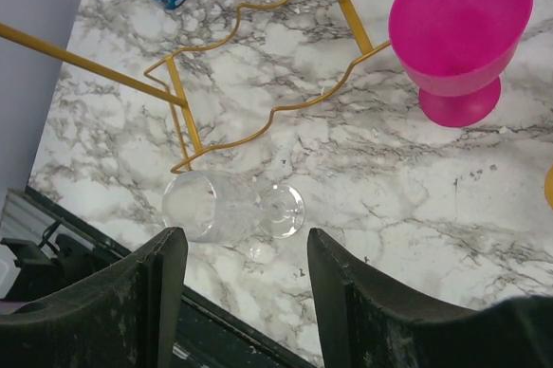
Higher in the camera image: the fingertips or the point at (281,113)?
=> the point at (281,113)
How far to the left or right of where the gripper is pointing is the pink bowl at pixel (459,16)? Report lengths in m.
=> right 0.16 m
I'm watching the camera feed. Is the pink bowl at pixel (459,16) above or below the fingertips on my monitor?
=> above
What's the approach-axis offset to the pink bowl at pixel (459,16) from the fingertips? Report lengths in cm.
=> 20 cm
